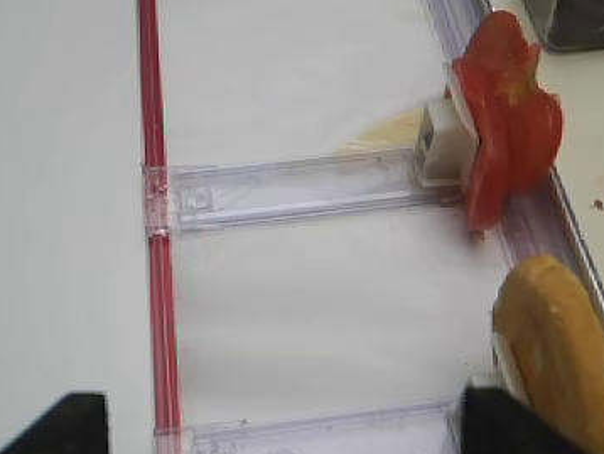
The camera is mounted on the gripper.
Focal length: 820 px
I'd like the distance from the camera to the spot at pixel (129,309). Answer in a sentence.
Answer:
The camera is 368 millimeters from the spot at pixel (129,309).
distance camera the spot at pixel (179,291)
Answer in a sentence.
Answer:
The camera is 374 millimeters from the spot at pixel (179,291).
depth of the spot at pixel (68,39)
Tell me briefly.
Answer:
Approximately 470 millimeters.
Does the gap between the lens and the spot at pixel (466,247) exceed 700 millimeters? (yes/no)
Answer:
No.
how far is it the spot at pixel (233,161) to the spot at pixel (129,309)
Tell me briefly.
Answer:
Around 98 millimeters.
Between the spot at pixel (537,243) and the spot at pixel (179,291), how far is it? Tell me briefly.
Answer:
Best guess: 165 millimeters.
If I drew a straight line from the spot at pixel (68,39) to the spot at pixel (466,247), how long would it be? Tell me briefly.
Answer:
Approximately 252 millimeters.
Compared with the spot at pixel (233,161), is the spot at pixel (250,7) farther from the camera? (yes/no)
Answer:
Yes.
